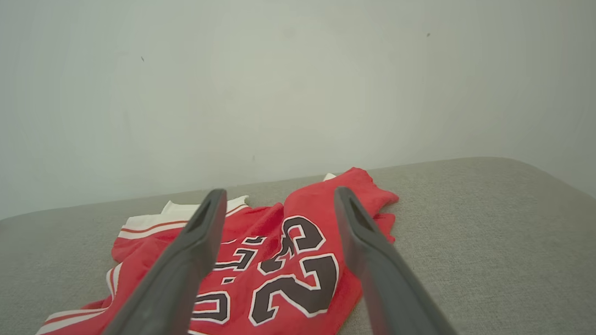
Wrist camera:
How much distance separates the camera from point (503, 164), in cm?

43.9 centimetres.

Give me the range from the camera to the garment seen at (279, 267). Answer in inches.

The garment seen at (279, 267) sits about 8.7 inches away.

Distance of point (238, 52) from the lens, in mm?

555 millimetres or so.

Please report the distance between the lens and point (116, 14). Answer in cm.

It's about 53.5 centimetres away.

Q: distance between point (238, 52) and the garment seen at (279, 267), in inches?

Roughly 18.6 inches in a straight line.

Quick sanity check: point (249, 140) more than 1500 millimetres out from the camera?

no

